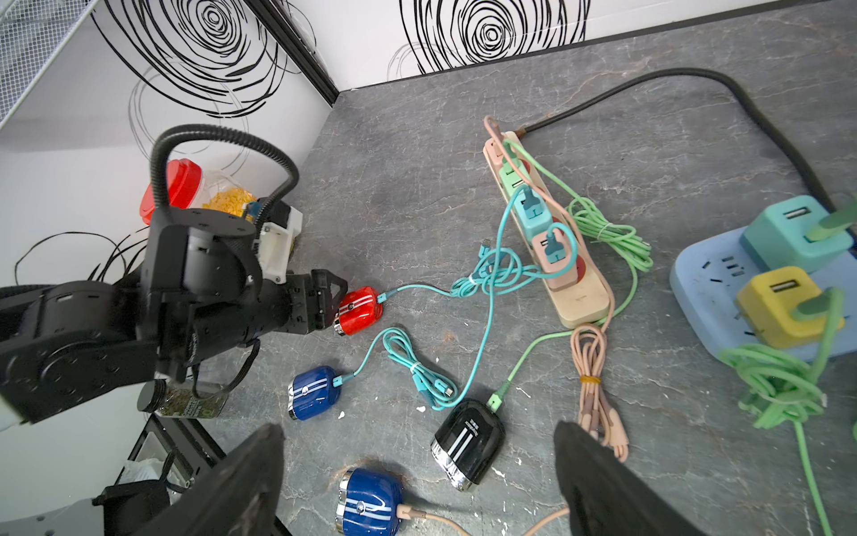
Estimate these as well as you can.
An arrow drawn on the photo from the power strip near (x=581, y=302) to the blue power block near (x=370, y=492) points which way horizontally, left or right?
left
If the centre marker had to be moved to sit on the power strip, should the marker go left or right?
right
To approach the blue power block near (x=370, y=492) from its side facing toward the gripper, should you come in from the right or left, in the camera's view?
right
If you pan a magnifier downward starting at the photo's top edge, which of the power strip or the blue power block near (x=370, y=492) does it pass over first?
the power strip
